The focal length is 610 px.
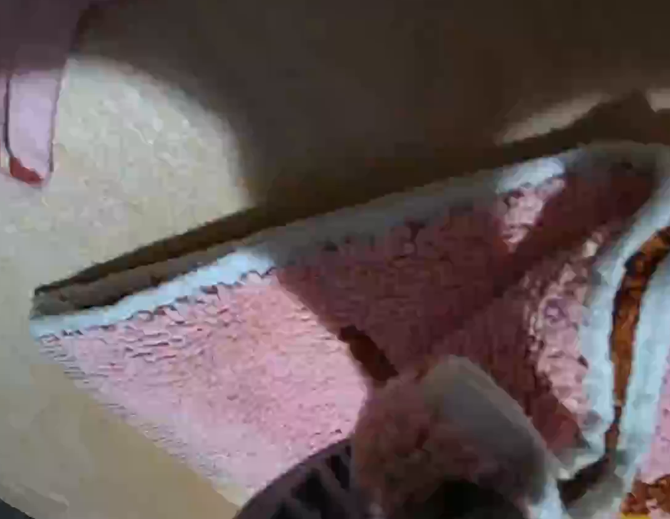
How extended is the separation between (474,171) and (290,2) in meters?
0.044

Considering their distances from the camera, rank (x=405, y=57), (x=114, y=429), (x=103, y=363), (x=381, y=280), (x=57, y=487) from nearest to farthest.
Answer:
(x=405, y=57)
(x=381, y=280)
(x=103, y=363)
(x=114, y=429)
(x=57, y=487)

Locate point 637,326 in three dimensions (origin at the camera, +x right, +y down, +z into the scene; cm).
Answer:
(5.3, 1.2, 9.9)

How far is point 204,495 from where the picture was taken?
0.243 metres

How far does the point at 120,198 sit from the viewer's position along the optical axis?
0.431 ft

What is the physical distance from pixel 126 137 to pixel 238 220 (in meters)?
0.028

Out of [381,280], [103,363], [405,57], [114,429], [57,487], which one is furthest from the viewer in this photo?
[57,487]

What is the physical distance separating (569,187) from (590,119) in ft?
0.040

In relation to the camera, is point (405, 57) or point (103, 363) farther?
point (103, 363)

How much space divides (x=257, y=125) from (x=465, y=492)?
0.247ft

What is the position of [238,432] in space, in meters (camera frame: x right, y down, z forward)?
(-0.030, 0.052, 0.182)

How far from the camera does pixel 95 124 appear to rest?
0.119 meters

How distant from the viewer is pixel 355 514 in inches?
3.77

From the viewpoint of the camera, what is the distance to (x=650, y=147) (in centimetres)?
9.6

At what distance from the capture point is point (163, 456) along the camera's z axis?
223 millimetres

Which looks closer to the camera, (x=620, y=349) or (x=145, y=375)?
(x=620, y=349)

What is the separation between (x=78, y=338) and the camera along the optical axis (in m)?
0.160

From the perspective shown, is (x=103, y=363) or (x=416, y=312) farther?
(x=103, y=363)

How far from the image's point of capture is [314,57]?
0.332ft

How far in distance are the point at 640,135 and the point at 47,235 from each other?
0.131m

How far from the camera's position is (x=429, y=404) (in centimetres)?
9.8

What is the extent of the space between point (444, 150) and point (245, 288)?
54 mm

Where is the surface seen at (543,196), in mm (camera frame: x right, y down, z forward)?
(37, -11, 104)
